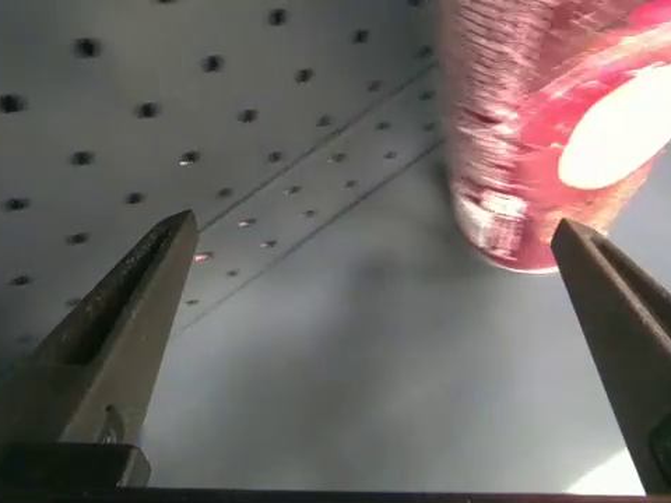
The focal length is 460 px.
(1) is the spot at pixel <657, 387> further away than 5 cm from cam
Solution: yes
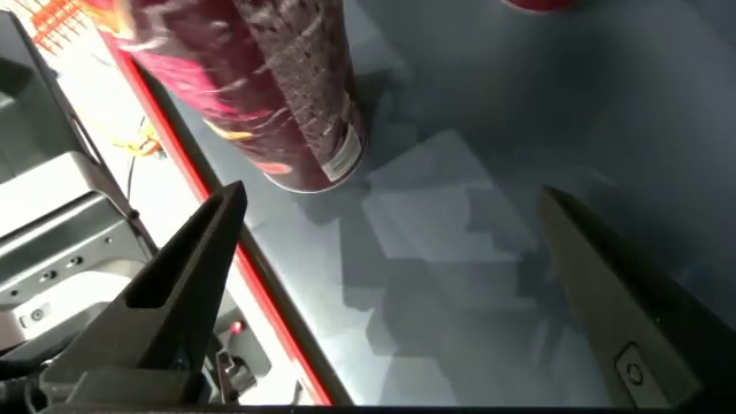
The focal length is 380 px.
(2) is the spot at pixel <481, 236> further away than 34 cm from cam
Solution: no
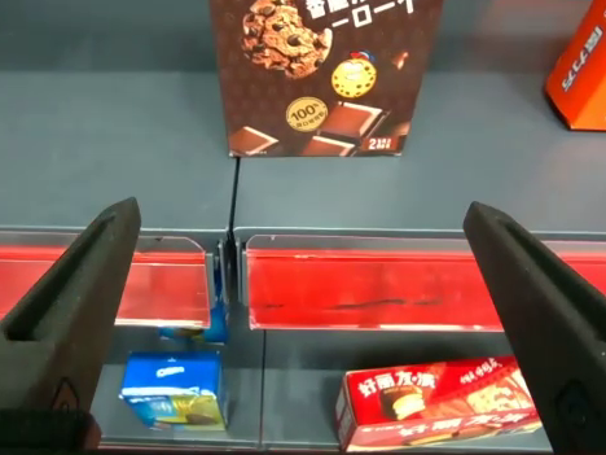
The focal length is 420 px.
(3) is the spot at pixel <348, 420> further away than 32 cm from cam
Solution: yes
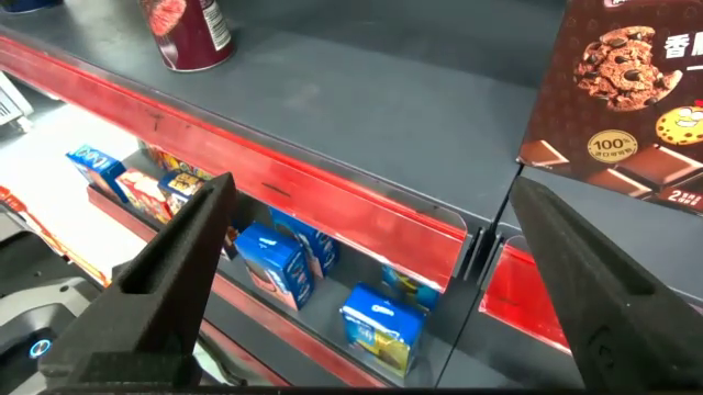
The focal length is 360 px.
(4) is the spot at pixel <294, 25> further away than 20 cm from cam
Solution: yes
